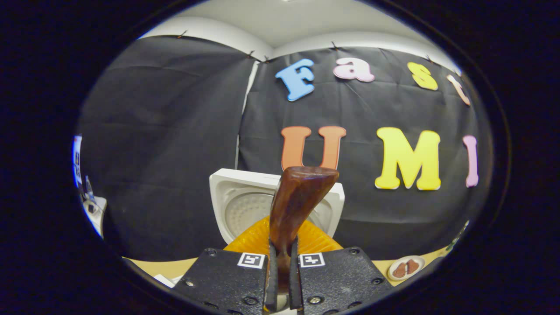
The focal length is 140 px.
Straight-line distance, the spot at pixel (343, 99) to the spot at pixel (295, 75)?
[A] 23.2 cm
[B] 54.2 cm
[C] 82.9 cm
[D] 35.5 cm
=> [D] 35.5 cm
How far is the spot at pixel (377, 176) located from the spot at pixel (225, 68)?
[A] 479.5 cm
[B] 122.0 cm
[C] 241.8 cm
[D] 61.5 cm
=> [B] 122.0 cm
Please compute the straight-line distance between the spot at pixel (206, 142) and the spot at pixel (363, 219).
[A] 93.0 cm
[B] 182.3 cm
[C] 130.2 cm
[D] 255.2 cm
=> [A] 93.0 cm
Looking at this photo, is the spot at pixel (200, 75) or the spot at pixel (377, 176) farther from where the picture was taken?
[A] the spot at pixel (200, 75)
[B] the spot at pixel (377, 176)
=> [A] the spot at pixel (200, 75)
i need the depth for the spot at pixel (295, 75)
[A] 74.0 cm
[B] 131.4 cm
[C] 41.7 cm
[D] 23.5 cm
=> [A] 74.0 cm
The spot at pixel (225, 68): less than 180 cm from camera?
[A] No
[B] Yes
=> [B] Yes
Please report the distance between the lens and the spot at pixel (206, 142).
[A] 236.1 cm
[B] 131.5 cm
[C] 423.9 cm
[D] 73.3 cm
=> [D] 73.3 cm
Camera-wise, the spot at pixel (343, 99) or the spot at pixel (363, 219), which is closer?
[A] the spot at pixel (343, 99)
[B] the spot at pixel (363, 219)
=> [B] the spot at pixel (363, 219)
